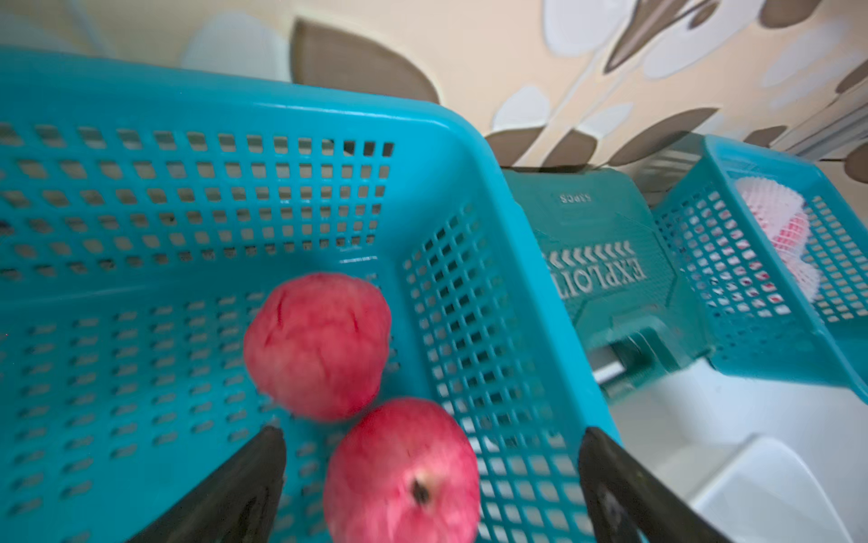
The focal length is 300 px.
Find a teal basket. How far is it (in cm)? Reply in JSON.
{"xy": [785, 338], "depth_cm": 27.7}
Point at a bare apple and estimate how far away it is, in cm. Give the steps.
Position in the image: (402, 478)
Edge pixels: (327, 470), (478, 470)
Size in pixels = 478 − 327 = 151 px
Actual size ≈ 6.6 cm
Distance from the camera = focal length × actual size ÷ size in pixels = 300 × 6.6 ÷ 151 = 13.1 cm
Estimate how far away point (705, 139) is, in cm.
31.3
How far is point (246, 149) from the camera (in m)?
0.14
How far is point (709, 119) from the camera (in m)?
0.34
